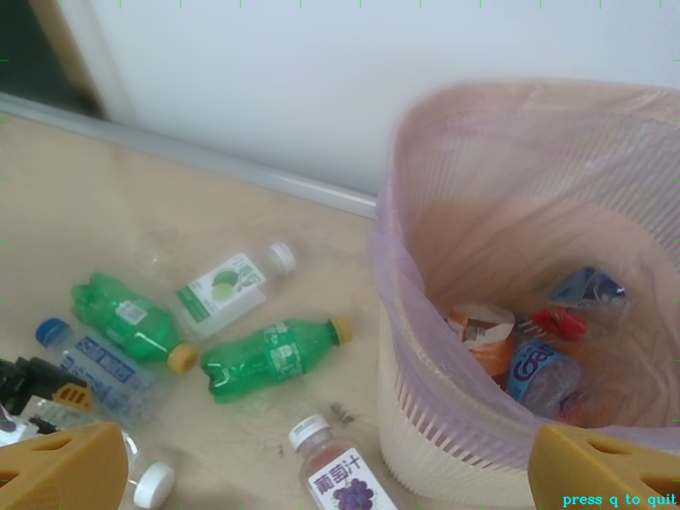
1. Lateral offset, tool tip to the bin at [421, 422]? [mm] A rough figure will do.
right: 54
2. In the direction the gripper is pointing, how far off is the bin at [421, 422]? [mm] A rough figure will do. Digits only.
133
